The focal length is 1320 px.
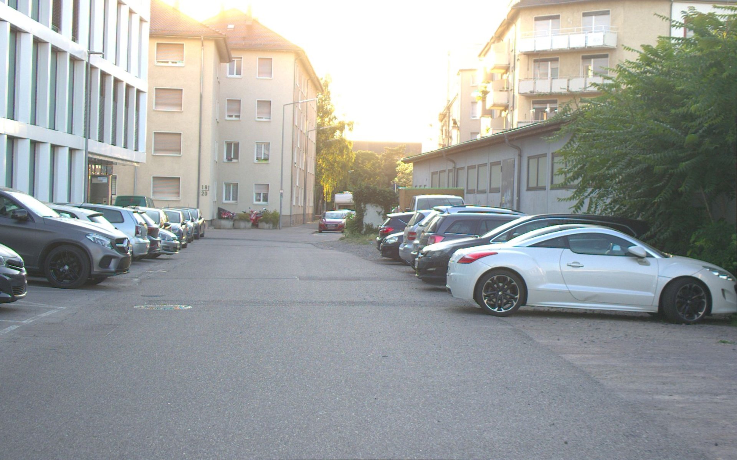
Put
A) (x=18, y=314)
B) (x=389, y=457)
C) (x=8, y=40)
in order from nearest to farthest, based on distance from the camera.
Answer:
(x=389, y=457)
(x=18, y=314)
(x=8, y=40)

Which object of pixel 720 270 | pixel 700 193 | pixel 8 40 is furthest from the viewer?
pixel 8 40

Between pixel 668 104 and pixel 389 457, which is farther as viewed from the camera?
pixel 668 104

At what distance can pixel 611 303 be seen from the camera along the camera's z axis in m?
18.6

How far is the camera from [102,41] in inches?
2089

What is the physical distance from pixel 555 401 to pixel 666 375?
230cm

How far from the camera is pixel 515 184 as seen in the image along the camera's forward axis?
141ft

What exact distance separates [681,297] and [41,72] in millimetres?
29089

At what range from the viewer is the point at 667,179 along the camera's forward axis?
2287 centimetres

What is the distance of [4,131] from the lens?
3979cm

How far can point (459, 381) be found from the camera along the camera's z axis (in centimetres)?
1136

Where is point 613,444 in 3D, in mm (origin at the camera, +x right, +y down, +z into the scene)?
(1593, 1403, 8463)

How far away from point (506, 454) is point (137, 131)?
54030 mm

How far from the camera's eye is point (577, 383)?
37.0ft

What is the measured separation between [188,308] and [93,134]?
32740 millimetres

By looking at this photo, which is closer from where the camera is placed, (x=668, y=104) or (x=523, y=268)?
(x=523, y=268)

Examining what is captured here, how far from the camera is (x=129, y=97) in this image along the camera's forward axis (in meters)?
58.3

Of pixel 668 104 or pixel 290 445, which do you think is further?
pixel 668 104

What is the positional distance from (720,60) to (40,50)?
28.7m

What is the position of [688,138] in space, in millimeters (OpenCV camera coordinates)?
(5190, -1392, 21169)

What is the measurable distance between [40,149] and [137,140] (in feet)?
59.6

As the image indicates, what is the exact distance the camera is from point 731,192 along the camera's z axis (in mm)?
22189

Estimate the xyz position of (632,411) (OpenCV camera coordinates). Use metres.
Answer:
(1.99, 1.38, 9.80)
